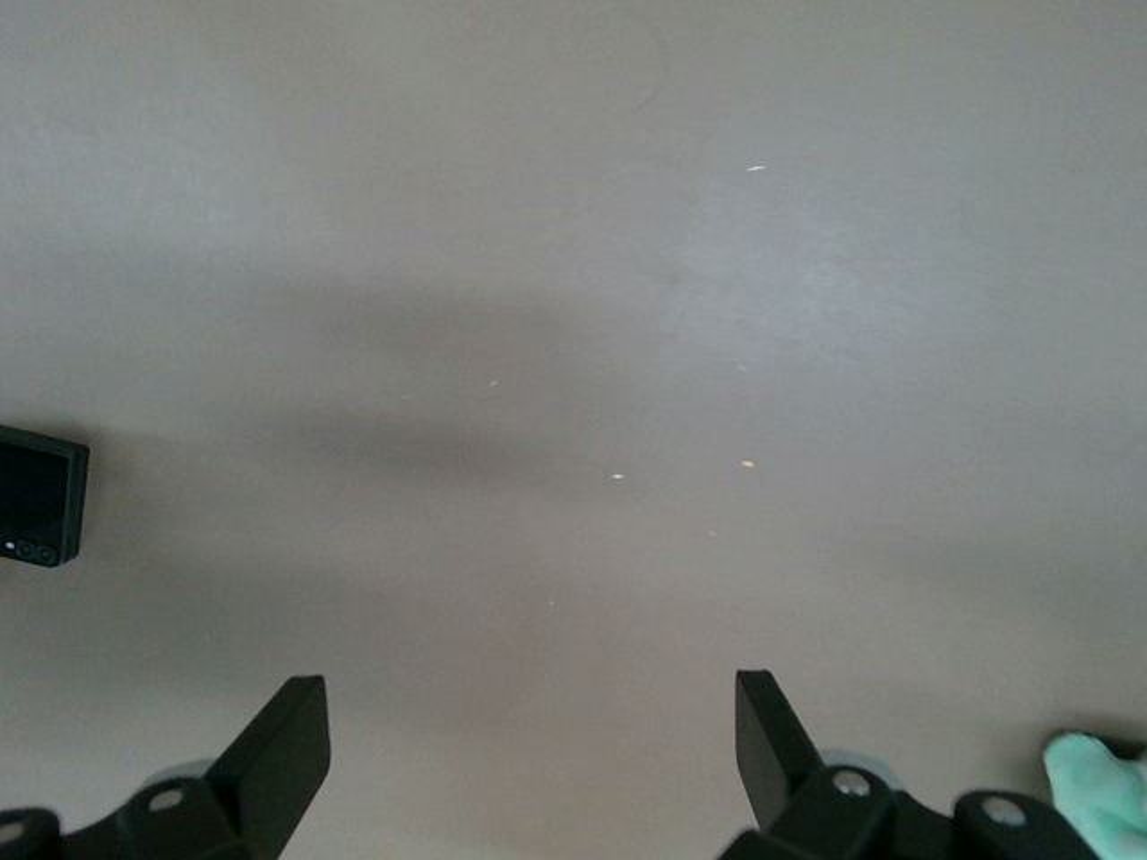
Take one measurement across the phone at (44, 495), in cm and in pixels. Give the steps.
Real size ≈ 8.5 cm
Opposite edges: (44, 436), (44, 565)
Apparent size = 565 − 436 = 129 px
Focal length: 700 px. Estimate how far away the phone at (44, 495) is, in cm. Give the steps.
Depth = focal length × real size / apparent size = 700 × 8.5 / 129 = 46.1 cm
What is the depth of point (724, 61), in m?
0.39
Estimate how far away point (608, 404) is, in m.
0.43
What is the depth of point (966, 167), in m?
0.39
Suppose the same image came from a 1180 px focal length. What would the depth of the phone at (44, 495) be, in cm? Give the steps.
Depth = focal length × real size / apparent size = 1180 × 8.5 / 129 = 77.8 cm
